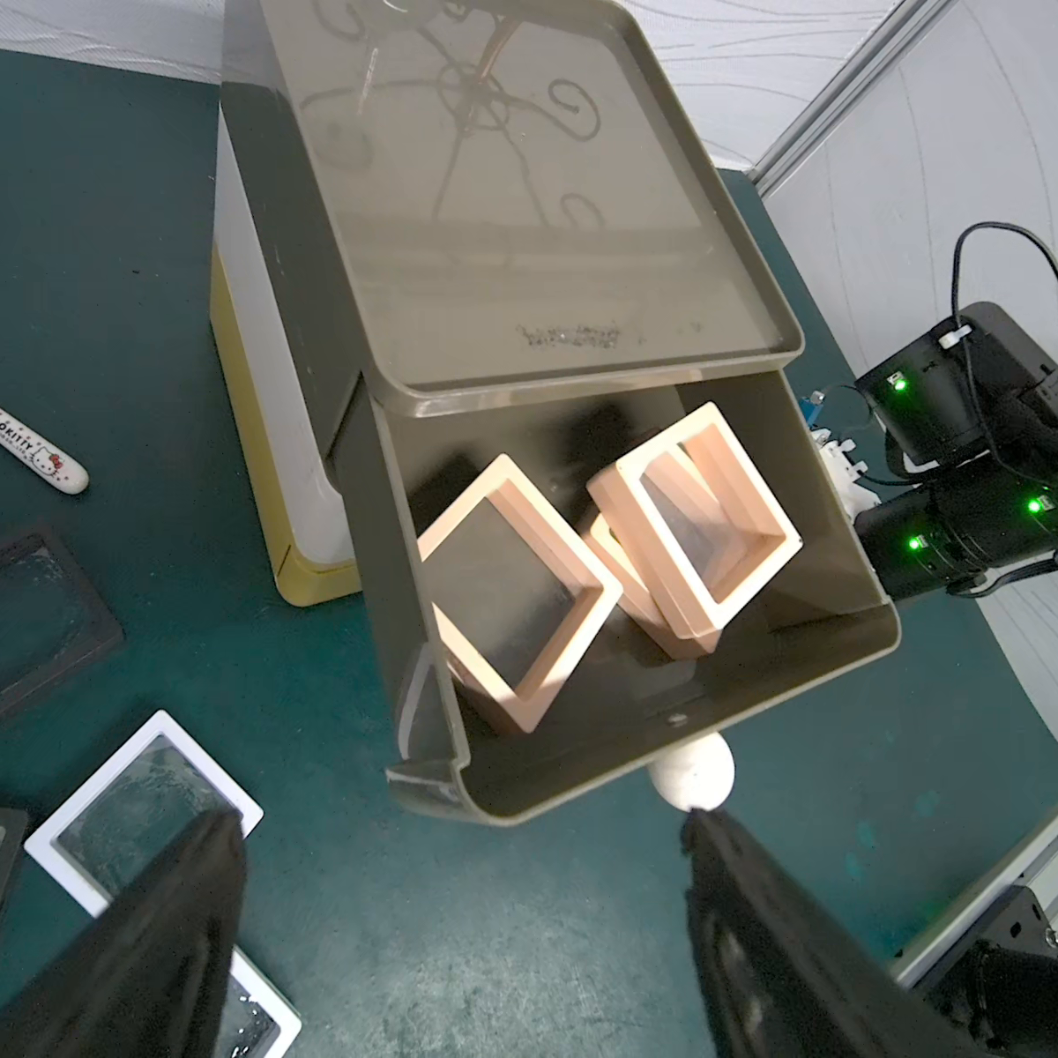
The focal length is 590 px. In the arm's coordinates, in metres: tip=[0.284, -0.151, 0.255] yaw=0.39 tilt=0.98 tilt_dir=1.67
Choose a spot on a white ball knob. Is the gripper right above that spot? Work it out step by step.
White ball knob: pixel (695, 769)
Spot straight below the gripper: (277, 828)
Gap right in the picture ≈ 0.109 m
Gap up in the picture ≈ 0.018 m
Picture right, in the arm's axes = (cos(yaw), sin(yaw)) = (cos(0.39), sin(0.39)) = (0.925, 0.380)
Picture up, in the arm's axes = (-sin(yaw), cos(yaw)) = (-0.380, 0.925)
Move = gap right × picture right + gap up × picture up = 0.109 × (0.925, 0.380) + 0.018 × (-0.380, 0.925) = (0.094, 0.058) m
New position = tip + move = (0.284, -0.151) + (0.094, 0.058) = (0.378, -0.093) m
Length of the move = √(0.094² + 0.058²) = 0.110 m
Lined up (within 0.02 m)? 0.110 ≥ 0.02, so no
